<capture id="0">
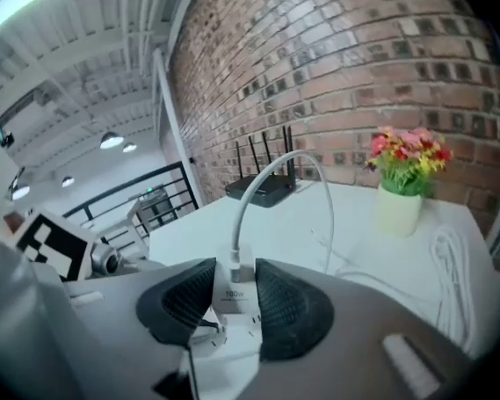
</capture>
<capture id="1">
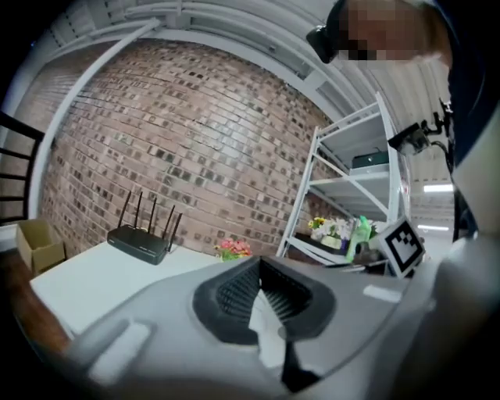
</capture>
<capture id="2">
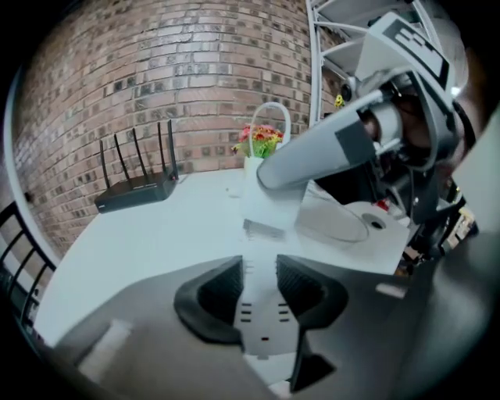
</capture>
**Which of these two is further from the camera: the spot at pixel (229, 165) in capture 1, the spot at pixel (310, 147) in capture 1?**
The spot at pixel (310, 147) in capture 1

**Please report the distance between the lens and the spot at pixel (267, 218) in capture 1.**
0.767 m

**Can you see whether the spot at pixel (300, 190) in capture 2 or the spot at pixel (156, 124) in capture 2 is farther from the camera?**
The spot at pixel (156, 124) in capture 2

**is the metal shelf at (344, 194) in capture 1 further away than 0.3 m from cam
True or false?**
True

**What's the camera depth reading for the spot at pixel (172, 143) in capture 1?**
0.567 m

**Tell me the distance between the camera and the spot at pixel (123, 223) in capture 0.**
0.667 m

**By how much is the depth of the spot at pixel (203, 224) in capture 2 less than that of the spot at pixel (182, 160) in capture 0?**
1.209 m

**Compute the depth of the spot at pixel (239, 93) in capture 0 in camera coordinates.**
0.572 m

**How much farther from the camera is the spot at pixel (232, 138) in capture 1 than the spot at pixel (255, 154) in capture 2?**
0.318 m

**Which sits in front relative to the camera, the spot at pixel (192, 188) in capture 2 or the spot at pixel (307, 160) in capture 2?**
The spot at pixel (307, 160) in capture 2

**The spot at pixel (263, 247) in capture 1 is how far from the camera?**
0.758 m

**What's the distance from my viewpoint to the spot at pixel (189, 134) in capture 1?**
0.597 m

